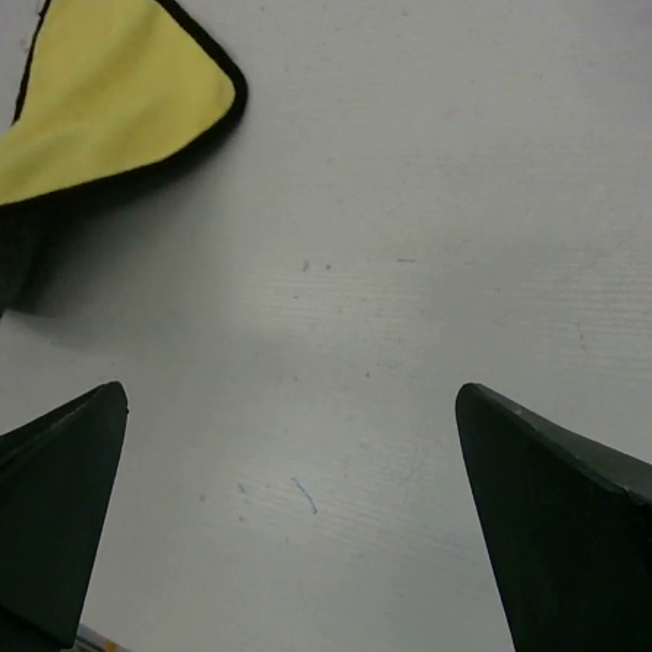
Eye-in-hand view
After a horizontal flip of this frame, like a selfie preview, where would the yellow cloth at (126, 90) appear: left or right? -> right
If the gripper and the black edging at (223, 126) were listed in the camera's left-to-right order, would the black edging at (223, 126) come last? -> no
